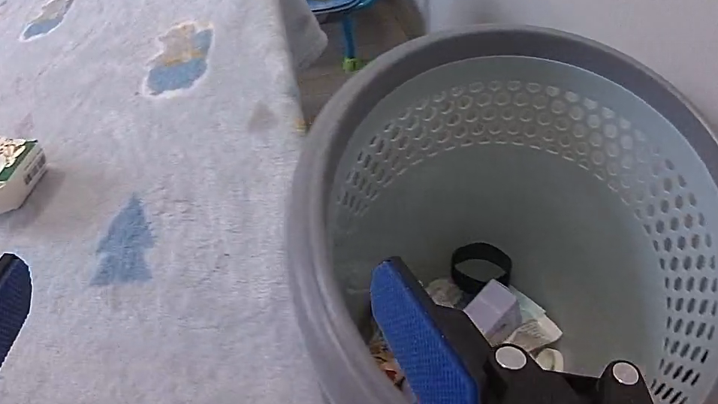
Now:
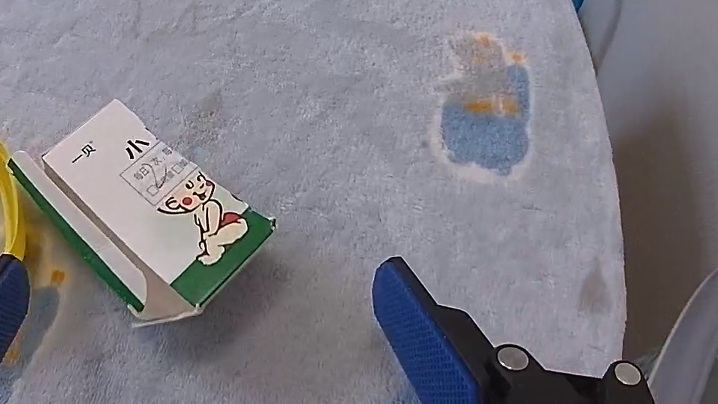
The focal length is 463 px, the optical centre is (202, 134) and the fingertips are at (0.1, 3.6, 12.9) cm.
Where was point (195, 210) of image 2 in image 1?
[4, 151]
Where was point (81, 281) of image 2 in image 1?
out of view
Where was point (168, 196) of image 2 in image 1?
out of view
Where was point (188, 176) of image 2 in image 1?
[2, 141]
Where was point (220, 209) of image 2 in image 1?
[14, 146]
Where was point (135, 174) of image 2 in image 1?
out of view
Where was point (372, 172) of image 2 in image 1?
[106, 117]
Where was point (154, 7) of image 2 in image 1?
out of view
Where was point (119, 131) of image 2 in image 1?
out of view
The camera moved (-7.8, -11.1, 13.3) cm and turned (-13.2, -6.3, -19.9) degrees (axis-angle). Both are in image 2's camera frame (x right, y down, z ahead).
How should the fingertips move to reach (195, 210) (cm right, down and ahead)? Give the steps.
Match in image 1: (4, 151)
Lens distortion: small
Without the rotation = (4, 151) rotated by (13.2, 6.3, 19.9) degrees = (80, -13)
Parallax in y = -13 - 210 = -223 px
Pixels from centre = -13 - 134 = -147 px
Depth = (focal length * move down - pixels from centre * move ahead) / parallax = (463 * (-11.1) - (-147) * 13.3) / (-223) = (-5139.3 - (-1955.1)) / (-223) = -3184.2 / (-223) = 14.3 cm
Right of the camera = (x - centre x) * depth / focal length = (195 - 202) * 14.3 / 463 = -0.2 cm
Down from the camera = (y - centre y) * depth / focal length = (210 - 134) * 14.3 / 463 = 2.3 cm
Offset = (right, down, depth) - fingertips = (-0.2, 2.3, 14.3) - (0.1, 3.6, 12.9) = (-0.3, -1.3, 1.4) cm
Between the fingers? no
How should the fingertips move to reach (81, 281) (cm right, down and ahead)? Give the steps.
Match in image 1: out of view, so can't triangulate
Depth by eye: about 15.6 cm
Right of the camera: about -4.3 cm
Down from the camera: about 5.3 cm
Offset = (right, down, depth) - fingertips = (-4.3, 5.3, 15.6) - (0.1, 3.6, 12.9) = (-4.4, 1.7, 2.7) cm
Between the fingers? no
